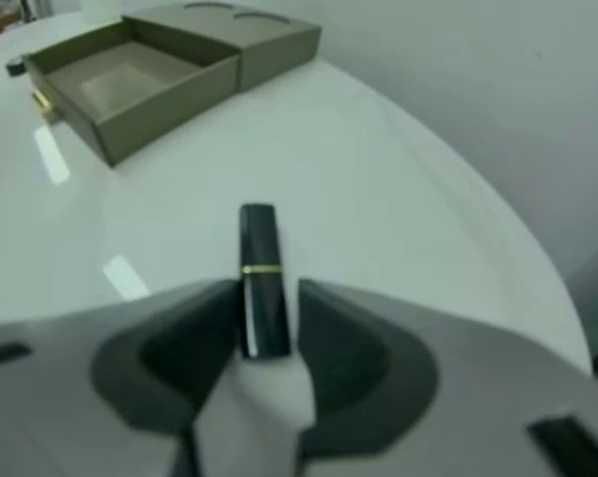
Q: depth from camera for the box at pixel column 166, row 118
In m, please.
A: Around 0.157 metres
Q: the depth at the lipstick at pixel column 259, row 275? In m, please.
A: Around 0.128 metres
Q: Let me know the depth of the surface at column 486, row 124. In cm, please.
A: Around 27.3 centimetres
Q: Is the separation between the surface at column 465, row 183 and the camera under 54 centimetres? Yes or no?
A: Yes
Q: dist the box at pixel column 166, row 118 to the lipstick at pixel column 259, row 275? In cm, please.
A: Around 14.4 centimetres
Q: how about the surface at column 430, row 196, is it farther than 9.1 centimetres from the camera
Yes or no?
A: Yes
